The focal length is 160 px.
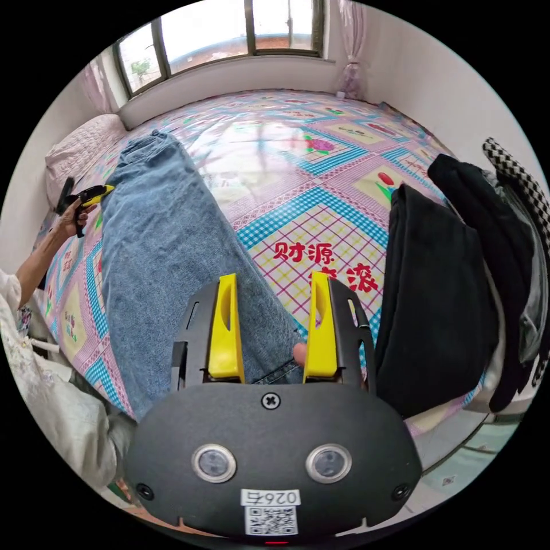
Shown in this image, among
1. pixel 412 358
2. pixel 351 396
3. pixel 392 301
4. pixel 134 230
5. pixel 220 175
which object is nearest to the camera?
pixel 351 396

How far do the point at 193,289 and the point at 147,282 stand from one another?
0.078 m

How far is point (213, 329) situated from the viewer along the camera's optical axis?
76 mm

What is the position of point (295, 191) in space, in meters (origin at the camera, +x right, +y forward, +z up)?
(0.032, 0.246, 0.144)

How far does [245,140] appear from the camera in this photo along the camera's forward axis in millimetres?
336

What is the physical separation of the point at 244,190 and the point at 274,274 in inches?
6.49

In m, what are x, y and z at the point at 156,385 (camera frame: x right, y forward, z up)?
(-0.139, 0.130, -0.124)

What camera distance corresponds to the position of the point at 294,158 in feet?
0.948

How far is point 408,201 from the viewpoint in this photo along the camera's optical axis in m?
0.159

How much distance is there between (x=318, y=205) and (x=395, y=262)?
0.140 metres

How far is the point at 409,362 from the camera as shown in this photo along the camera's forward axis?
119 millimetres

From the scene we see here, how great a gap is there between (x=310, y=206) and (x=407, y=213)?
14.1 centimetres

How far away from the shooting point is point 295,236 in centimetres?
21.2

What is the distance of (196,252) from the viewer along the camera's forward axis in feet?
0.623

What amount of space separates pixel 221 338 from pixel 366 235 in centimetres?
23.1

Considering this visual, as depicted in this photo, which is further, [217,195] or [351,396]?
[217,195]

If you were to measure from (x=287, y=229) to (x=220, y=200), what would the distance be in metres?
0.129

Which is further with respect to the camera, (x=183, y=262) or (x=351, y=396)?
(x=183, y=262)

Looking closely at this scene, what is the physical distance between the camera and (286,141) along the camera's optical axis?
32.4cm

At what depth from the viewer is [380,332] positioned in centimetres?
15.5

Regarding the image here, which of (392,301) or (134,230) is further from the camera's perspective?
(134,230)

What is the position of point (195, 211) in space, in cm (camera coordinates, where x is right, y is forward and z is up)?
(-11.9, 21.0, 9.8)

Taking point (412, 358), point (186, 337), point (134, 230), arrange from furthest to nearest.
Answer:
point (134, 230) → point (412, 358) → point (186, 337)
